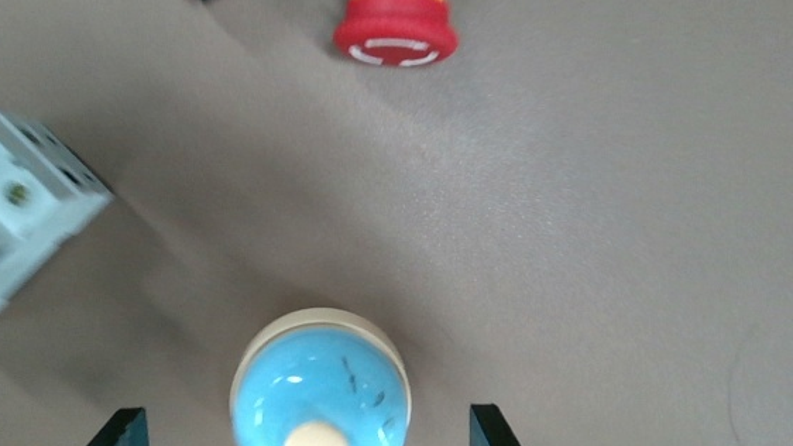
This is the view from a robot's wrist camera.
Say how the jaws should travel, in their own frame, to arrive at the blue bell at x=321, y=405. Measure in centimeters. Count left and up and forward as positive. -0.4, 0.2, 0.1
